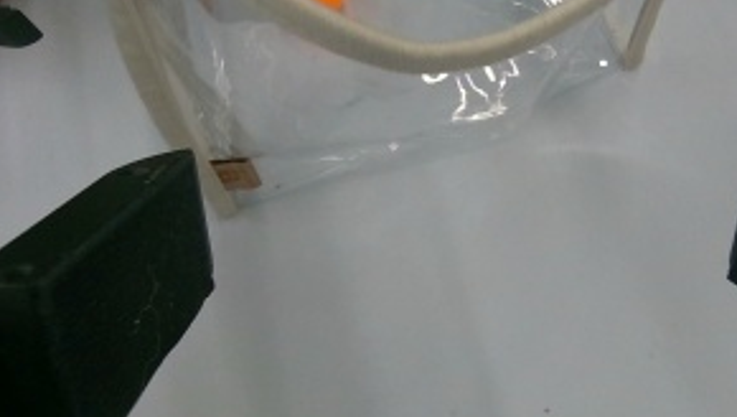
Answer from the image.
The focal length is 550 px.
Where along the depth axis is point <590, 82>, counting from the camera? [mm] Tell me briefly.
Depth: 296 millimetres.
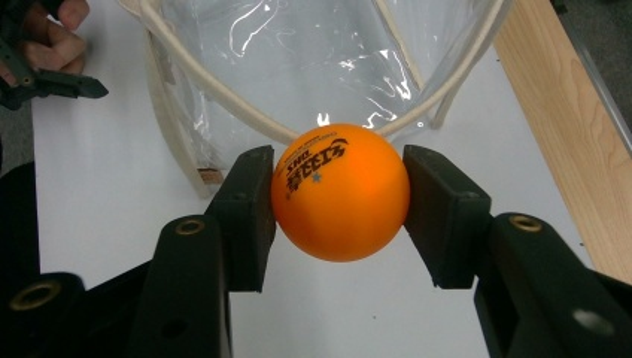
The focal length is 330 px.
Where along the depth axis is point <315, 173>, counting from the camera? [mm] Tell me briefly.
Depth: 89 millimetres.
